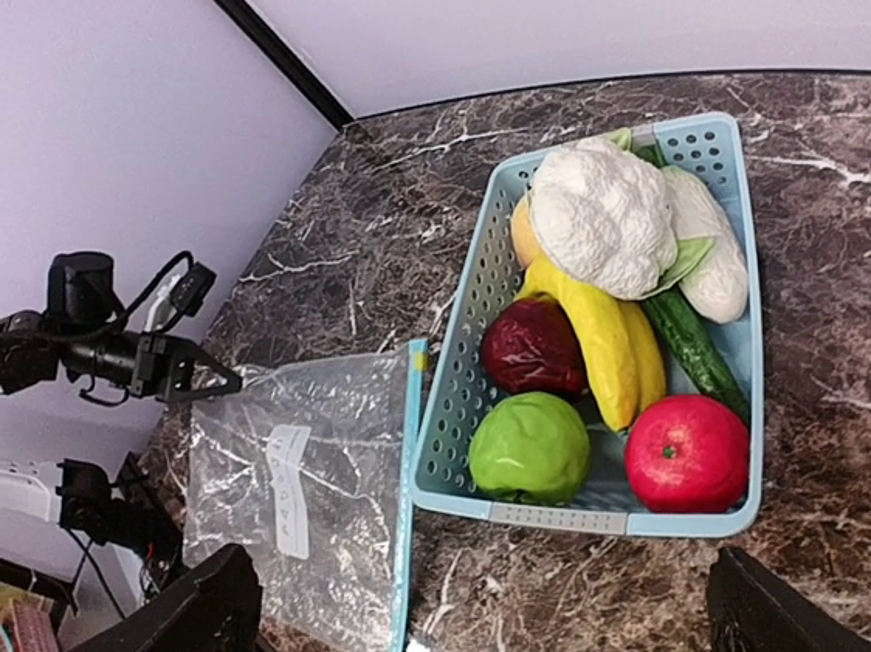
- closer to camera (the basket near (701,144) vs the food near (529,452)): The food.
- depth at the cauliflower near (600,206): 307 mm.
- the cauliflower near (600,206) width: 106 mm.
